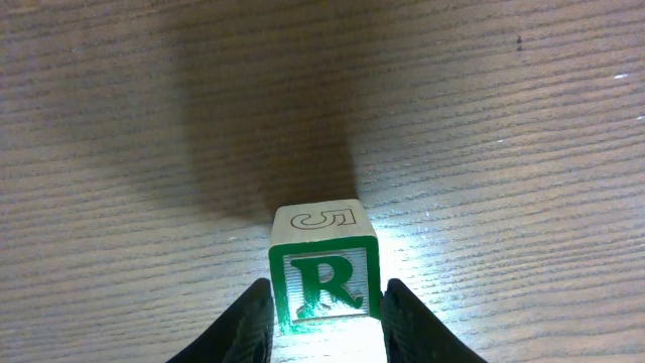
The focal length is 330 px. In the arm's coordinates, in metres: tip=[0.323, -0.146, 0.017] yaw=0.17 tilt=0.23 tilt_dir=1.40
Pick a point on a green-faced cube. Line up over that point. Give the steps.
Green-faced cube: at (324, 252)
Where the gripper would land: (321, 297)
Gap right in the image ≈ 0.001 m
Gap up in the image ≈ 0.016 m
Image right, in the arm's axes = (cos(yaw), sin(yaw)) = (cos(0.17), sin(0.17)) = (0.986, 0.169)
Image up, in the arm's axes = (-sin(yaw), cos(yaw)) = (-0.169, 0.986)
Move = gap right * image right + gap up * image up = 0.001 * (0.986, 0.169) + 0.016 * (-0.169, 0.986) = (-0.002, 0.016) m
New position = tip + move = (0.323, -0.146) + (-0.002, 0.016) = (0.321, -0.130) m
Length of the move = sqrt((-0.002)^2 + 0.016^2) = 0.016 m
Already lined up (within 0.02 m)? 0.016 < 0.02, so yes
